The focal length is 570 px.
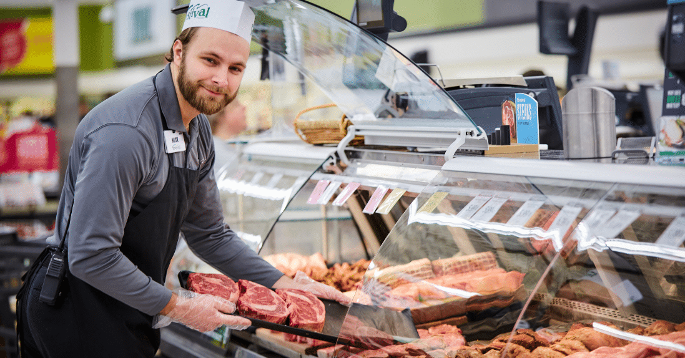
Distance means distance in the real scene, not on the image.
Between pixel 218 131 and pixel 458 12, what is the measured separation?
4365 millimetres

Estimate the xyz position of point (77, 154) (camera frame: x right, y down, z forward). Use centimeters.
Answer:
(-85, -8, 184)

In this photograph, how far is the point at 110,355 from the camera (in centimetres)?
193

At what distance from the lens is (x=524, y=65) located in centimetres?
735

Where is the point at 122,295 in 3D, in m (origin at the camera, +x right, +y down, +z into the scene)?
(-0.69, 0.37, 1.79)

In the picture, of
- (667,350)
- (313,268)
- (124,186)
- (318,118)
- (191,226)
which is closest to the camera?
(667,350)

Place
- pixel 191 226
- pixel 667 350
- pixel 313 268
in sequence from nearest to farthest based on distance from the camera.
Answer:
pixel 667 350
pixel 191 226
pixel 313 268

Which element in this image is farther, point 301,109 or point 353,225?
point 301,109

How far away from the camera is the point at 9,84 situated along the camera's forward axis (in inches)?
441

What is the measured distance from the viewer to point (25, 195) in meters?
8.30

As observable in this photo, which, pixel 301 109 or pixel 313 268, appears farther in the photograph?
pixel 301 109

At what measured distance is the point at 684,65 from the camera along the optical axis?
1429 millimetres

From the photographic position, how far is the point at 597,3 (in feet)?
21.4

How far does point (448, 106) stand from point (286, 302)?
960 millimetres

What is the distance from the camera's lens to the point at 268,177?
10.1ft

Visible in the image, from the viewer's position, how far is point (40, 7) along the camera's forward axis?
10.7 meters

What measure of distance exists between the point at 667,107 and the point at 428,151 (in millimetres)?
925

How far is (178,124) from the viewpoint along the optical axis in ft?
6.47

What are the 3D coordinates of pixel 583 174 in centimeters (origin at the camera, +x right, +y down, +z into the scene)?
(68, -1, 159)

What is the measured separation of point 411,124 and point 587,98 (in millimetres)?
678

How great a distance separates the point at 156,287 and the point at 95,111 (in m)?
0.59

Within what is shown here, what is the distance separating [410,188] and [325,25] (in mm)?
758

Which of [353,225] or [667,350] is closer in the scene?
[667,350]
